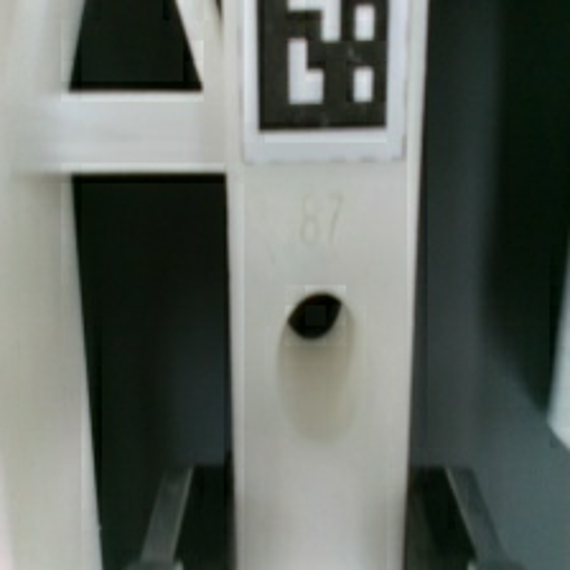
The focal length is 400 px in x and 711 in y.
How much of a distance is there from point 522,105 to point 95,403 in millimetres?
131

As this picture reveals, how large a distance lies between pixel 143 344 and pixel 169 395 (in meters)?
0.011

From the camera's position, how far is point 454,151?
0.368ft

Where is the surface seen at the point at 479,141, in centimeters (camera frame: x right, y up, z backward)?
(5.3, 2.2, -11.2)

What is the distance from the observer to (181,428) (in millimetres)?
122

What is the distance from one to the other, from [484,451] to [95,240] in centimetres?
12.1

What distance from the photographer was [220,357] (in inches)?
4.70

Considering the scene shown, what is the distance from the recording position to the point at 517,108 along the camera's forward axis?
0.111 m

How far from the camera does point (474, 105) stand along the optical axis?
11.1cm

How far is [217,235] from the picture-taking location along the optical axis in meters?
0.114

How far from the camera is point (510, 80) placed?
11.0 centimetres

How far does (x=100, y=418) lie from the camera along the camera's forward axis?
122 mm

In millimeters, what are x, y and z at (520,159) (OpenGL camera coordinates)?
(65, 19, -113)
